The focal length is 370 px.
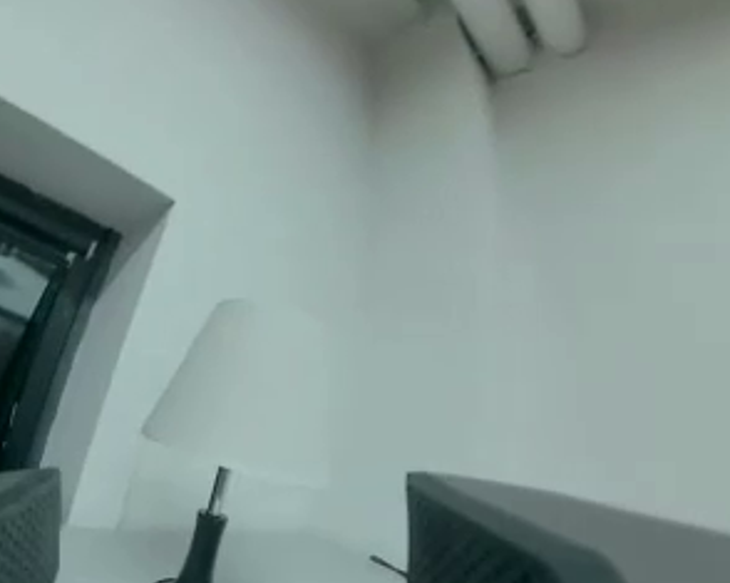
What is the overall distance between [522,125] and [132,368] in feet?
4.614

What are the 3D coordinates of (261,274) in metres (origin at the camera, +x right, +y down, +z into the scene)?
(-0.230, -0.041, 0.835)

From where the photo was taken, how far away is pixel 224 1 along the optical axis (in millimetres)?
867

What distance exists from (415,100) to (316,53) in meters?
0.394

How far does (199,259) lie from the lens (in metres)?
0.692

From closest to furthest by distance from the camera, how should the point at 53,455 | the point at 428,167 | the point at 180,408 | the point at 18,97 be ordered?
the point at 180,408 → the point at 18,97 → the point at 53,455 → the point at 428,167

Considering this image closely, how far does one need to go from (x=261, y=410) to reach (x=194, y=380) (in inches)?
2.90

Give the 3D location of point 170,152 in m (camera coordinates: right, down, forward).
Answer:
(-0.376, -0.291, 0.660)

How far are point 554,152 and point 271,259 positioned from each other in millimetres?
967

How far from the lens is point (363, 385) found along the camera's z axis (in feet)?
3.339

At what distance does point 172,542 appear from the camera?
51.0cm

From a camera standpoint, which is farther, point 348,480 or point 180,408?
point 348,480

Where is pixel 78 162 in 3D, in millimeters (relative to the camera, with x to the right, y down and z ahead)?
(-512, -254, 537)

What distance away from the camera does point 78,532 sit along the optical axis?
1.295 feet

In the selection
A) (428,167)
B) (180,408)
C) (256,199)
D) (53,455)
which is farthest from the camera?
(428,167)

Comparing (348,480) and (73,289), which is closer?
(73,289)

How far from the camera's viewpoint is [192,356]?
0.353 meters

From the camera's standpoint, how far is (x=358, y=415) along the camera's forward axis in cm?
98.6

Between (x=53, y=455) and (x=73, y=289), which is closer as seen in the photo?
(x=53, y=455)

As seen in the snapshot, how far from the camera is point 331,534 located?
0.864m

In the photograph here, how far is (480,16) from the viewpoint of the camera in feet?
4.042

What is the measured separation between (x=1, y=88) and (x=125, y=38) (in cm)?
31.0

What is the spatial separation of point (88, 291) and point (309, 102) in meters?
0.862
